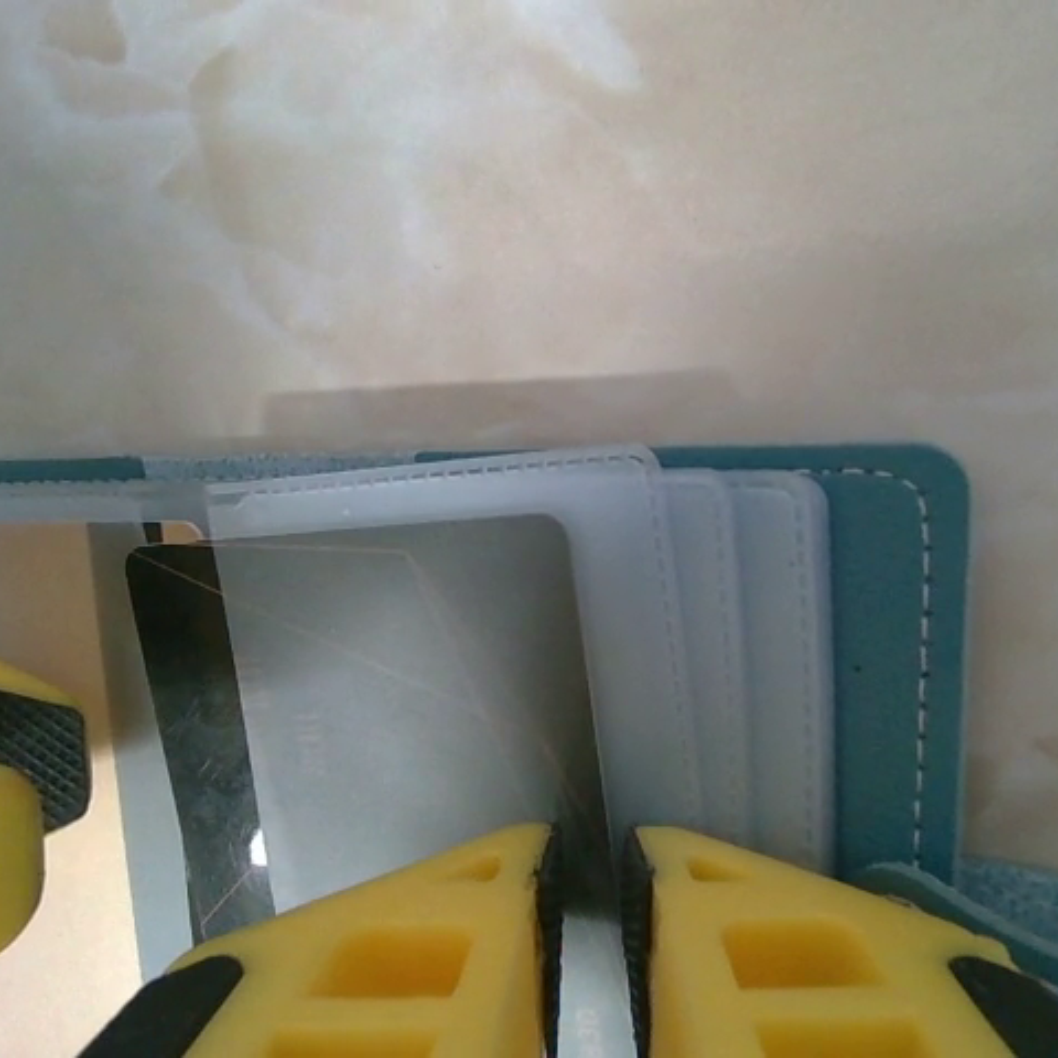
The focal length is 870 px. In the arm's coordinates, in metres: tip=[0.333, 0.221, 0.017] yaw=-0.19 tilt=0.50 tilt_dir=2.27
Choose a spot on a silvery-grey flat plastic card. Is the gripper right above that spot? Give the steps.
Silvery-grey flat plastic card: at (417, 684)
Going straight down, the gripper lands at: (599, 866)
Error right in the image ≈ -0.020 m
Error up in the image ≈ 0.019 m
Image right, in the arm's axes = (cos(yaw), sin(yaw)) = (cos(-0.19), sin(-0.19)) = (0.982, -0.189)
Image up, in the arm's axes = (-sin(yaw), cos(yaw)) = (0.189, 0.982)
Move = error right · image right + error up · image up = -0.020 · (0.982, -0.189) + 0.019 · (0.189, 0.982) = (-0.016, 0.022) m
Target = tip + move = (0.333, 0.221) + (-0.016, 0.022) = (0.317, 0.243) m
Length of the move = √((-0.016)² + 0.022²) = 0.027 m
Lined up (within 0.02 m)? 0.027 ≥ 0.02, so no
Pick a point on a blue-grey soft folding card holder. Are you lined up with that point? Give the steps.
Blue-grey soft folding card holder: at (891, 662)
Going straight down, the gripper lands at: (599, 866)
Error right in the image ≈ 0.029 m
Error up in the image ≈ 0.025 m
Image right, in the arm's axes = (cos(yaw), sin(yaw)) = (cos(-0.19), sin(-0.19)) = (0.982, -0.189)
Image up, in the arm's axes = (-sin(yaw), cos(yaw)) = (0.189, 0.982)
Move = error right · image right + error up · image up = 0.029 · (0.982, -0.189) + 0.025 · (0.189, 0.982) = (0.033, 0.019) m
Target = tip + move = (0.333, 0.221) + (0.033, 0.019) = (0.366, 0.240) m
Length of the move = √(0.033² + 0.019²) = 0.038 m
Lined up (within 0.02 m)? 0.038 ≥ 0.02, so no
